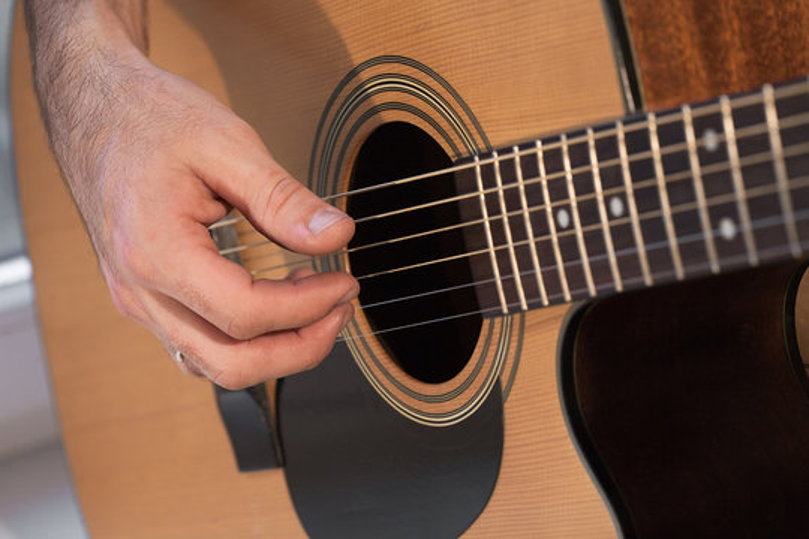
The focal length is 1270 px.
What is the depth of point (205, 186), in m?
0.450
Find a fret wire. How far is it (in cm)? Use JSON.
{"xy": [781, 169], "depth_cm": 37.2}
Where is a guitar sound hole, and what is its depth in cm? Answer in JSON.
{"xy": [420, 291], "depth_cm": 49.4}
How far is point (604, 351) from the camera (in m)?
0.447
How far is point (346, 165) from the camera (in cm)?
50.4
